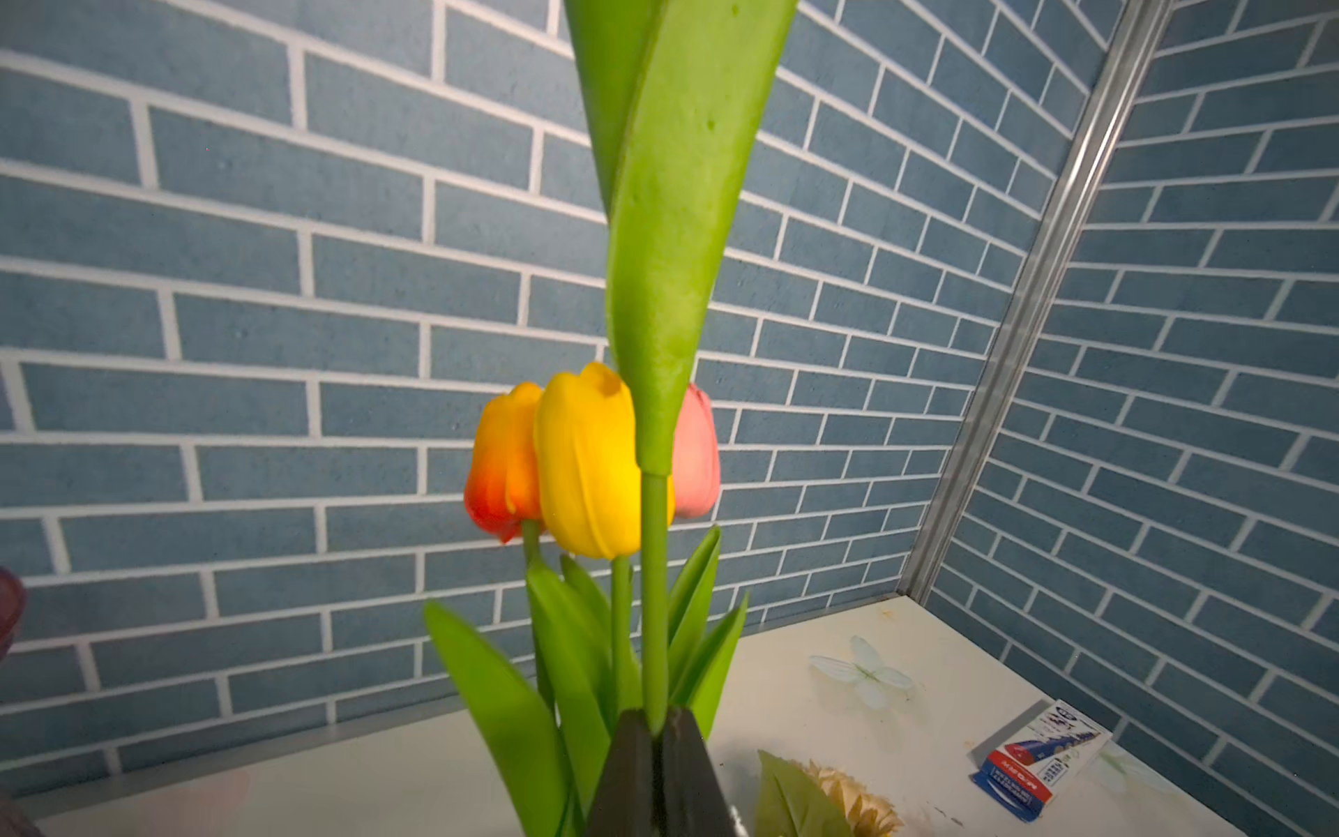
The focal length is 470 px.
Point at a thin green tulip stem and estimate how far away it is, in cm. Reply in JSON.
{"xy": [653, 483], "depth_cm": 7.7}
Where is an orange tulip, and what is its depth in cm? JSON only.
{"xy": [504, 469], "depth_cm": 12.2}
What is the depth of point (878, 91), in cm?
40.0
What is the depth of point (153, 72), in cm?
21.9
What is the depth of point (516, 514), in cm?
12.3
